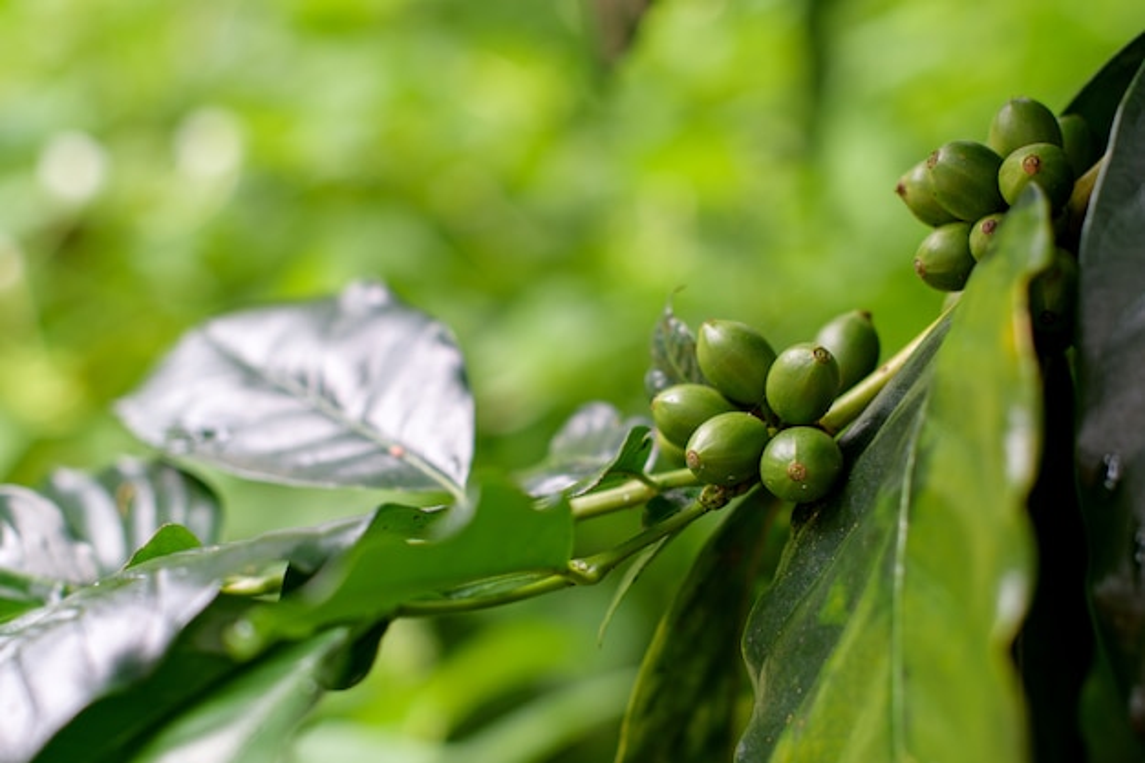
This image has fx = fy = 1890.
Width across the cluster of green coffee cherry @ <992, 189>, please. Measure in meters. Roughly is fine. about 0.03 meters
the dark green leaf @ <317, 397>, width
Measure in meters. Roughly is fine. about 0.04 meters
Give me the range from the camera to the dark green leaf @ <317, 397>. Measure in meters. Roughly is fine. about 0.41 meters
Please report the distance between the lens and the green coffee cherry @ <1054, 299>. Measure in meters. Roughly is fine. about 0.29 meters
